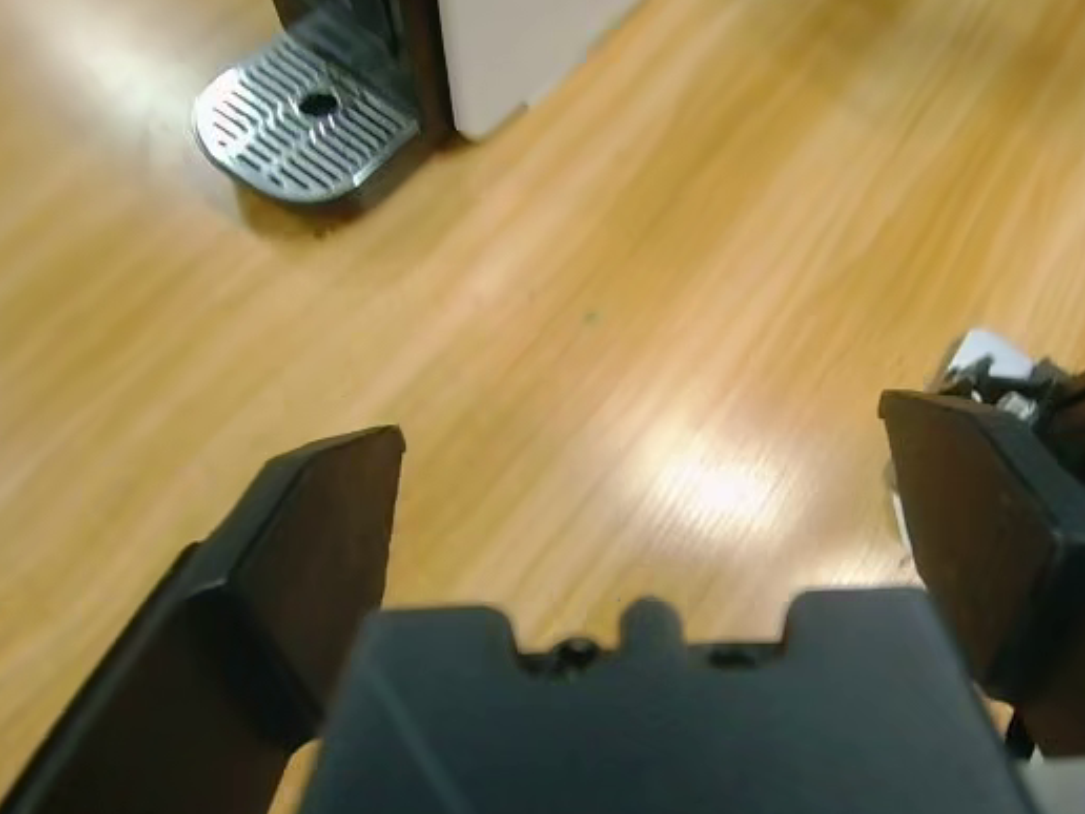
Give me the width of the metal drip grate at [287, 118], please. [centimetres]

Just about 8.2 centimetres.

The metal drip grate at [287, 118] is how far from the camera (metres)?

It's about 0.288 metres away.

